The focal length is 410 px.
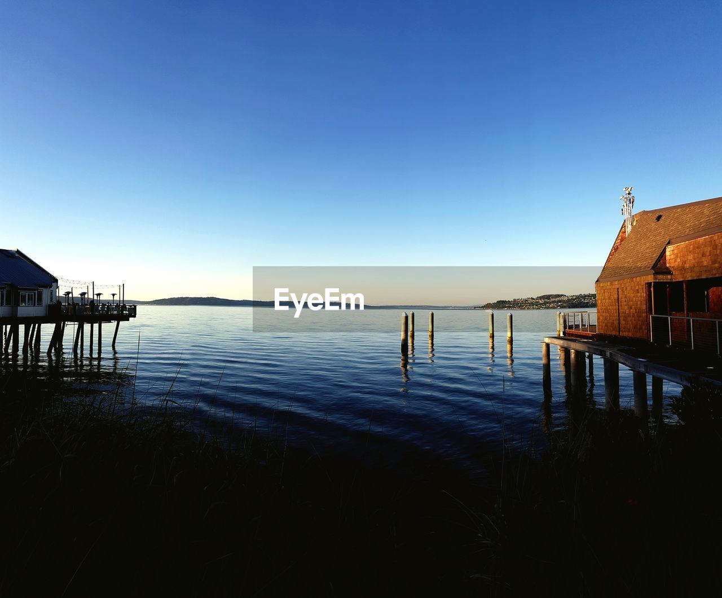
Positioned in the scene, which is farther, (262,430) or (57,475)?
(262,430)

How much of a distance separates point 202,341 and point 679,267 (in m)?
45.2

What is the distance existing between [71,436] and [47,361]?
3180cm

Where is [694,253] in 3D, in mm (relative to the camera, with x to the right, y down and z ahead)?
(15304, -2083, 18703)

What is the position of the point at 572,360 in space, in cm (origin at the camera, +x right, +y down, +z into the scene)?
(984, 288, 1900)

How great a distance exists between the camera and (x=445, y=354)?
3603 cm

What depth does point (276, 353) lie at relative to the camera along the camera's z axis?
3588 cm

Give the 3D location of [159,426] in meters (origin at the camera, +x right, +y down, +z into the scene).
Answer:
(-3.67, 2.33, 7.43)

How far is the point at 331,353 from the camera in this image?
1432 inches

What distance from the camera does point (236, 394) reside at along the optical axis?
1861 cm

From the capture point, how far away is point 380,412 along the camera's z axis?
16.0 meters

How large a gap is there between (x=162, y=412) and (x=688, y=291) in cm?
2427

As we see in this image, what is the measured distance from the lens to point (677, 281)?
19703 millimetres

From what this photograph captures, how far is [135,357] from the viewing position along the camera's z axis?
32469 mm

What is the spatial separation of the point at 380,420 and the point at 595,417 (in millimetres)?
7900

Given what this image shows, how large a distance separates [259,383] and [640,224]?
25067 millimetres

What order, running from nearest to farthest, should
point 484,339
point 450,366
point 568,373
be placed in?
point 568,373 → point 450,366 → point 484,339

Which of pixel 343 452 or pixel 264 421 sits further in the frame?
pixel 264 421

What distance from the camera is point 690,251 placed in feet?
62.2

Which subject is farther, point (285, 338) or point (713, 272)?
point (285, 338)

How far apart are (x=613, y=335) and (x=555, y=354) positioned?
15.3 m

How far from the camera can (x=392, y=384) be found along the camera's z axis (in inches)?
874

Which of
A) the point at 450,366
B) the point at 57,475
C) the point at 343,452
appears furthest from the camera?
the point at 450,366
